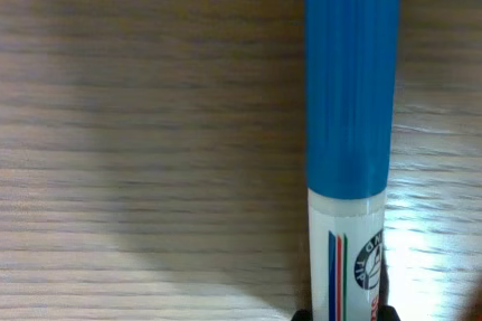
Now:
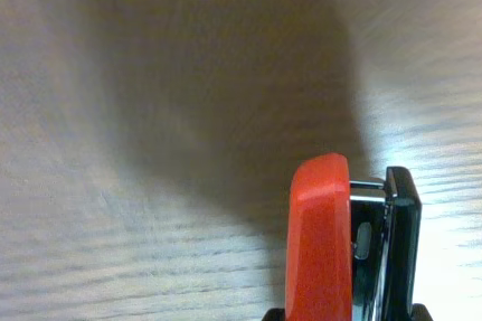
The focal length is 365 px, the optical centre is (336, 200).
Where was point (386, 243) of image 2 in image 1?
moved
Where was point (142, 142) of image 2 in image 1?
[479, 296]
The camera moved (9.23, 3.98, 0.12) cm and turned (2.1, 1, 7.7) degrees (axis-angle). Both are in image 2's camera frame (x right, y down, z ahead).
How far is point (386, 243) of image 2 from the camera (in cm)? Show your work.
In image 1: it moved, so can't triangulate
Depth by eye ≈ 7.4 cm
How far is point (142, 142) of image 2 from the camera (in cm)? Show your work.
In image 1: (479, 296)
Lens distortion: small
Without the rotation = (479, 296) rotated by (-2.1, -1, -7.7) degrees = (485, 290)
Parallax in x = 485 - 142 = 343 px
Pixels from centre = 485 - 336 = 149 px
Depth = (focal length × move right - pixels from centre × move ahead) / parallax = (365 × 9.23 - 149 × 0.12) / 343 = (3368.95 - 17.88) / 343 = 3351.07 / 343 = 9.8 cm
